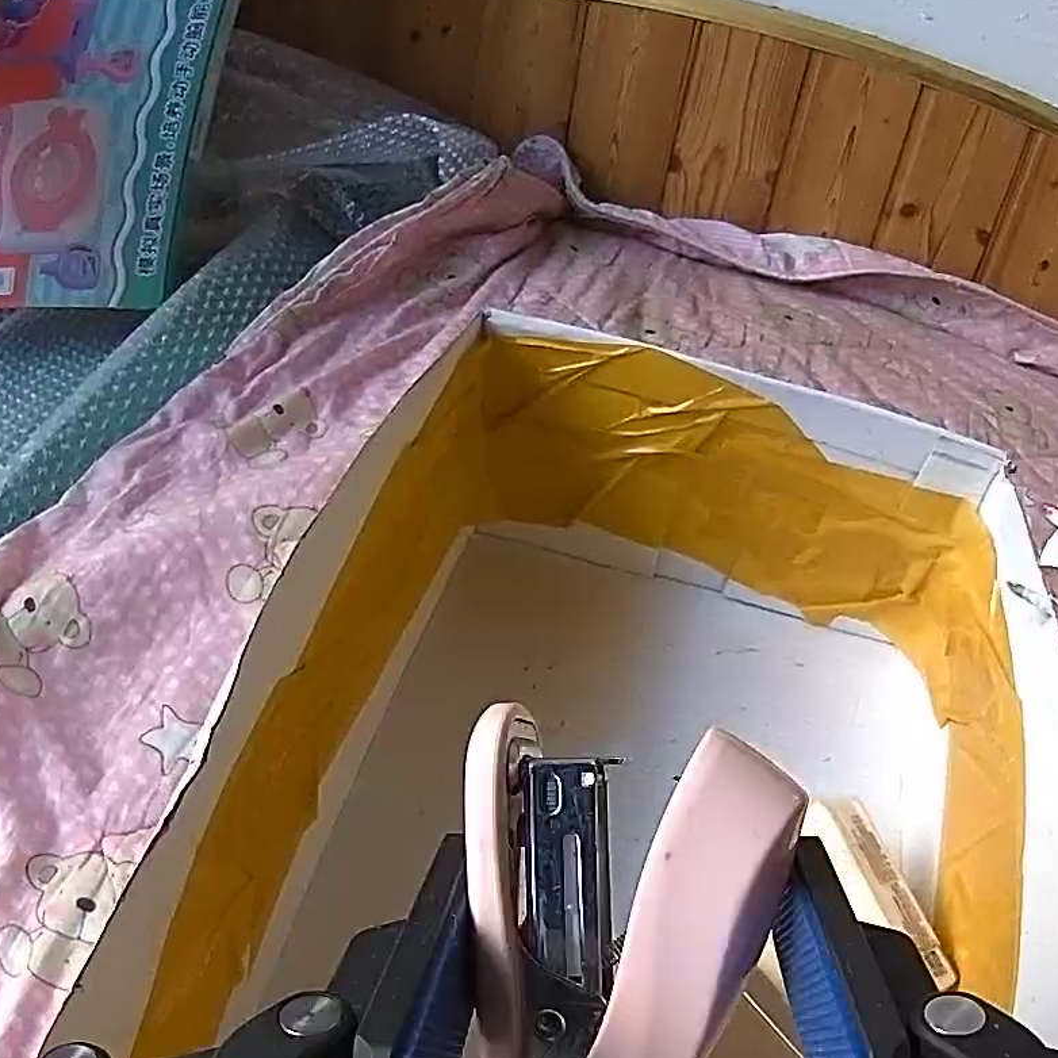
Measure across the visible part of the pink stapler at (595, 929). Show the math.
Actual size ≈ 3.6 cm
Endpoints: (472, 913), (759, 951)
Apparent size = √((759 - 472)² + (951 - 913)²) = 290 px
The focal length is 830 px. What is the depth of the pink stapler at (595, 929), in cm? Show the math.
Distance = focal length × actual size / apparent size = 830 × 3.6 / 290 = 10.3 cm
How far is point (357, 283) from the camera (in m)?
0.50
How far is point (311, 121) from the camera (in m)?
0.50
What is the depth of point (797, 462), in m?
0.33
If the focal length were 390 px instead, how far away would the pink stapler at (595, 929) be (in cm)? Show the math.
Distance = focal length × actual size / apparent size = 390 × 3.6 / 290 = 4.8 cm
